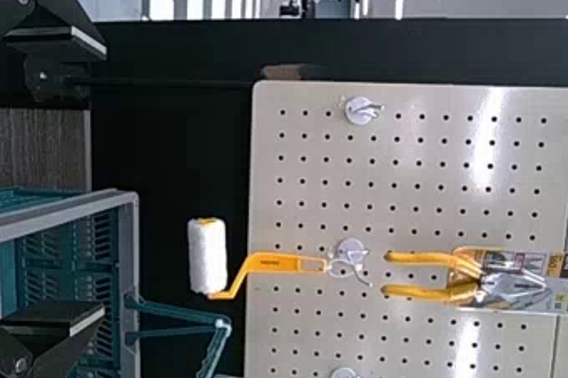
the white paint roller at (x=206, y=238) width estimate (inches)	1.5
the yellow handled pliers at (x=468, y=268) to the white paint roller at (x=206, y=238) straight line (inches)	10.9
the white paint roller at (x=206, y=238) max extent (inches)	3.3
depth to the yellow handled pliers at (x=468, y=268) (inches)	14.5
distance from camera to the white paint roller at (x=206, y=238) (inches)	15.8
